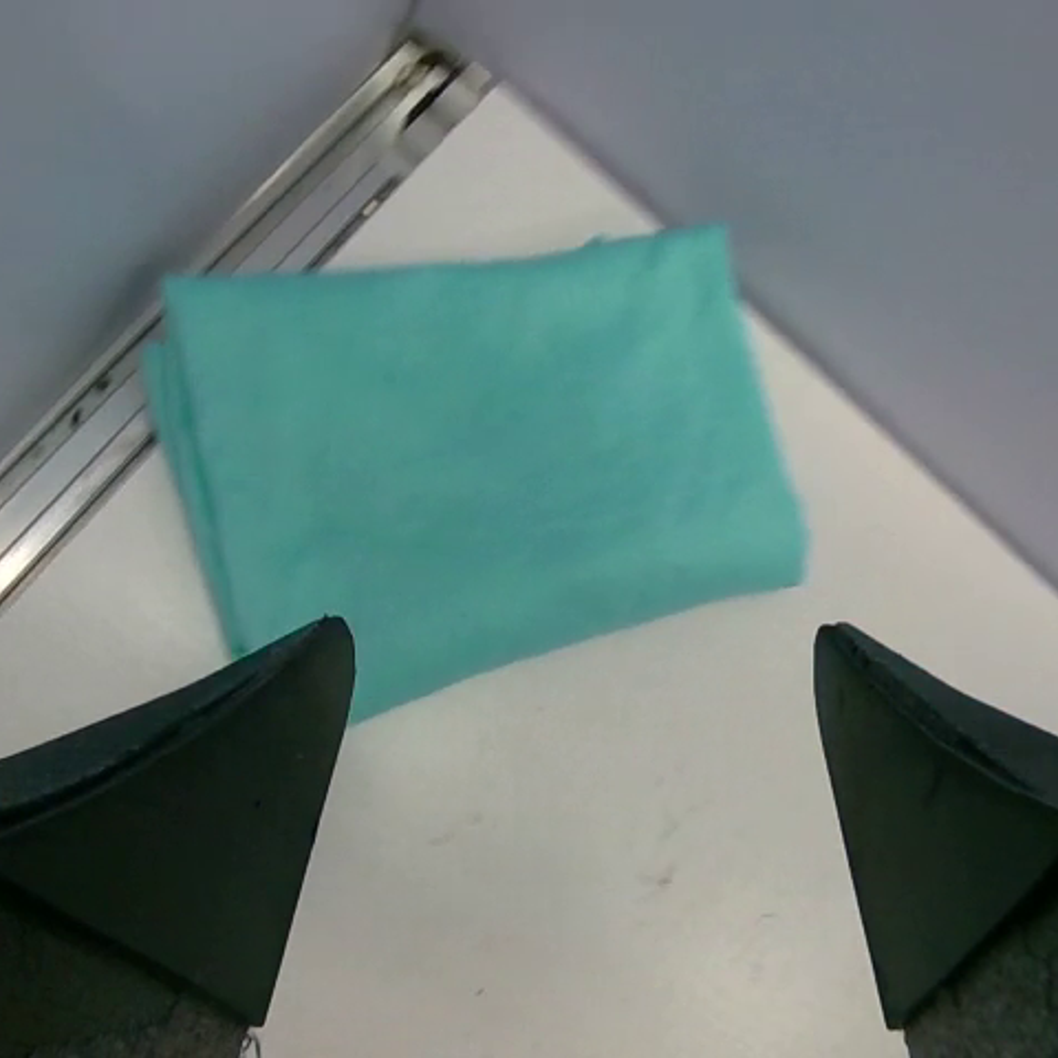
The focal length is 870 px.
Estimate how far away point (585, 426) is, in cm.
40.7
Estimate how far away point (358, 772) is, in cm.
36.1
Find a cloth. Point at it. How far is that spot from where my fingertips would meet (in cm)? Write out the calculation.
Where the fingertips would meet: pixel (585, 638), depth ~ 14.9 cm
Cloth: pixel (503, 461), depth ~ 39.2 cm
Ahead = object depth - fingertip depth = 39.2 - 14.9 = 24.3 cm
Right of the fingertips ~ -4.5 cm
Down from the fingertips ~ -5.2 cm
Distance = sqrt(ahead**2 + right**2 + down**2) = sqrt(24.3**2 + (-4.5)**2 + (-5.2)**2) = 25.3 cm
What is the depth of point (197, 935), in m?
0.094
